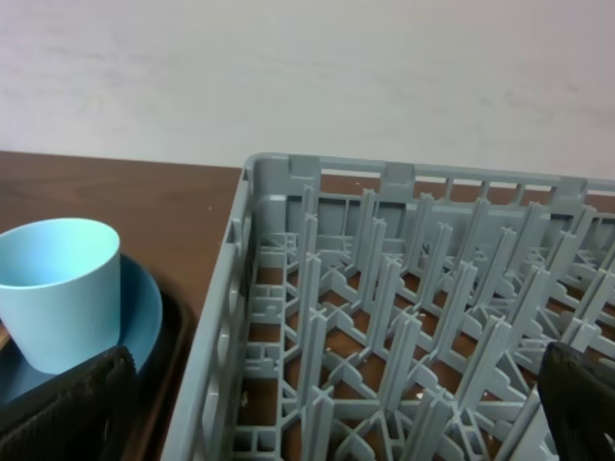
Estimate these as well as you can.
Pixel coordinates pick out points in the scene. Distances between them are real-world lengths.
[request] distance the spot at pixel column 342, row 164 and the spot at pixel column 77, row 140
[reply] 40.2 cm
[request] Find the distance between the spot at pixel column 77, row 140 and the camera.
[reply] 58.6 cm
[request] What's the range from the camera to the spot at pixel column 59, row 123?
[reply] 57.4 cm
[request] is the spot at pixel column 214, row 396 closer than 30 cm to the camera
True or false?
[reply] true
[request] What's the range from the camera to the spot at pixel column 342, row 164?
[reply] 40.0 cm
[request] From where this photo was taken, how far away is the spot at pixel column 254, row 106?
[reply] 57.1 cm
[request] Next, the distance between the spot at pixel column 214, row 396 and the spot at pixel column 254, row 106.
[reply] 45.3 cm
